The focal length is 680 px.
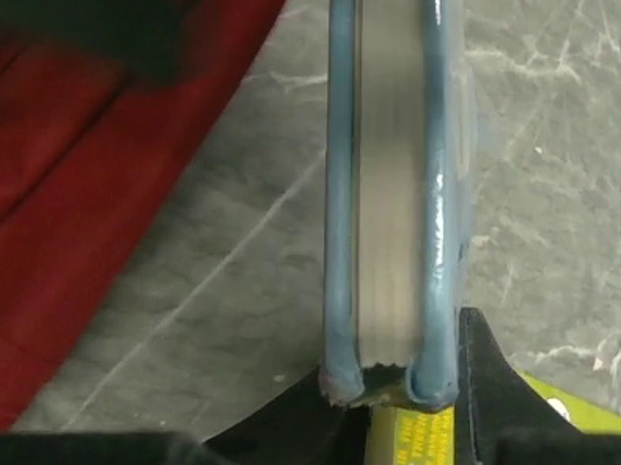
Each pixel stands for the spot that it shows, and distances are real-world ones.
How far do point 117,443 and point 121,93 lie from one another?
0.22 m

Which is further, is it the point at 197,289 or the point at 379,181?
the point at 197,289

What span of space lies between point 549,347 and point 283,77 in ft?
0.66

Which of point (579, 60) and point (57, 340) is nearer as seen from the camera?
point (57, 340)

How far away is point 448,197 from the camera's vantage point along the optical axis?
0.06 m

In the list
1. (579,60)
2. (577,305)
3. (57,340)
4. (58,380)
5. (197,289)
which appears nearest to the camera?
(57,340)

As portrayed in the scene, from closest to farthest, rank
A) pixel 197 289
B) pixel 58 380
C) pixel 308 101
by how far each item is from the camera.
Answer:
pixel 58 380 → pixel 197 289 → pixel 308 101

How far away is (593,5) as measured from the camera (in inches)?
18.64

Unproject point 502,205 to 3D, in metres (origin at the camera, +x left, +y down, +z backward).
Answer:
(-0.109, -0.016, -0.375)

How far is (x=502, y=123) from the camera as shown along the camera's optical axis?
39.3 cm

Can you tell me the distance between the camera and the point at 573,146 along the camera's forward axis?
1.374ft

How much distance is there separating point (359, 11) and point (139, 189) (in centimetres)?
17.1

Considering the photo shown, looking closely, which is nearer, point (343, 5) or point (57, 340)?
point (343, 5)

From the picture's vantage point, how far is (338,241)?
0.06 m

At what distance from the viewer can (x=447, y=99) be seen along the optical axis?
64 millimetres

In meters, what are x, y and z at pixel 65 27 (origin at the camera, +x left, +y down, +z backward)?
(0.026, -0.022, -0.080)

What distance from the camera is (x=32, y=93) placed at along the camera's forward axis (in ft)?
0.78

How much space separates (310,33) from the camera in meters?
0.34

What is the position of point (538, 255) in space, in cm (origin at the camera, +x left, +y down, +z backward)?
(-13.1, 1.3, -37.9)

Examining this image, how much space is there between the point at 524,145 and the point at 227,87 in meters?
0.22

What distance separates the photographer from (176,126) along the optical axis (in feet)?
0.76
